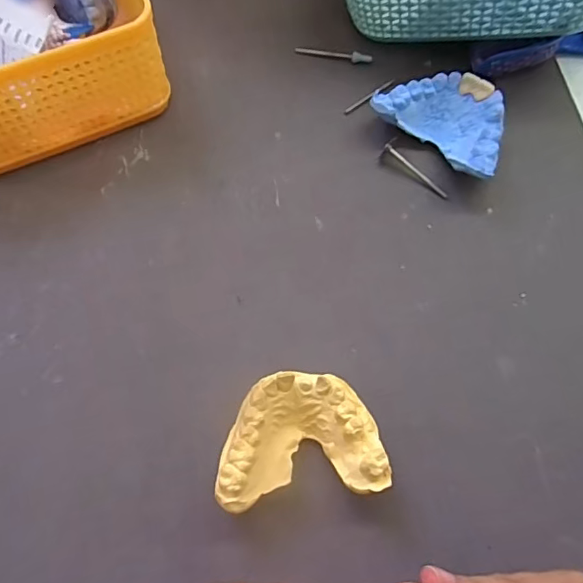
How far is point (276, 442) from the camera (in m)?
0.205
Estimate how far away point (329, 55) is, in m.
0.314
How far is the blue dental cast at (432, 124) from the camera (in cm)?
28.2
